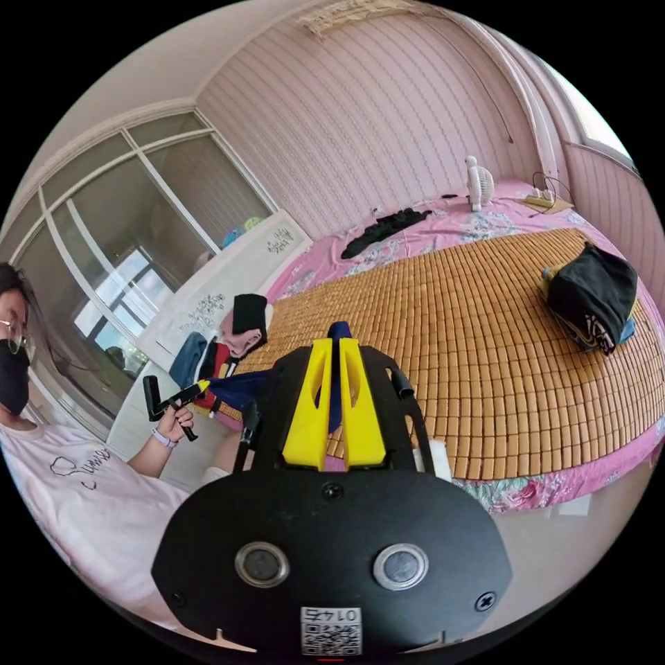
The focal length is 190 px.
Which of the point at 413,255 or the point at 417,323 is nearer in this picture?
the point at 417,323

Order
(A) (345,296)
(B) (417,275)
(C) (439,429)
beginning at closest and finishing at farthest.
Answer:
(C) (439,429) → (B) (417,275) → (A) (345,296)

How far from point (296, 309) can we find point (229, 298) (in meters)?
0.677

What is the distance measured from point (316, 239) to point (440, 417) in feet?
7.412

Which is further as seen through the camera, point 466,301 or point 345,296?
point 345,296

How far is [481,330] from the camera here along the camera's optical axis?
441 mm

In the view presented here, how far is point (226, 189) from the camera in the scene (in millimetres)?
1709

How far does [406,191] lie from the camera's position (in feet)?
4.697

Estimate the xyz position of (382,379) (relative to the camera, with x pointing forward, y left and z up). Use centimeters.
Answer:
(8.6, -2.3, -1.9)

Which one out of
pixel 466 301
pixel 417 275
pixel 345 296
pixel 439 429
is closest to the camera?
pixel 439 429

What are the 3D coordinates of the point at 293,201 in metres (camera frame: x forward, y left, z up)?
(1.817, 0.437, 1.511)

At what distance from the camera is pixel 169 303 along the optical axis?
3.520 ft

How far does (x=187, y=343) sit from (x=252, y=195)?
72.32 inches

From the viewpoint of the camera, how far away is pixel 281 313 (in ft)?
4.081

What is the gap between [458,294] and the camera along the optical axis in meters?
0.565

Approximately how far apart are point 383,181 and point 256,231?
130.2cm

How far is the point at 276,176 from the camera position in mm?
1615

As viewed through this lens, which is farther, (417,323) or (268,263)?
(268,263)

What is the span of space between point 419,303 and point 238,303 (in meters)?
1.027

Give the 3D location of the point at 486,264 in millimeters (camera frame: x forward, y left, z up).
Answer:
(565, -579, 274)

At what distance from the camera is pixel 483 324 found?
1.468 feet

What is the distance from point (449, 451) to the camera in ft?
1.030

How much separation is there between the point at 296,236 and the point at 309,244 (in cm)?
18.0
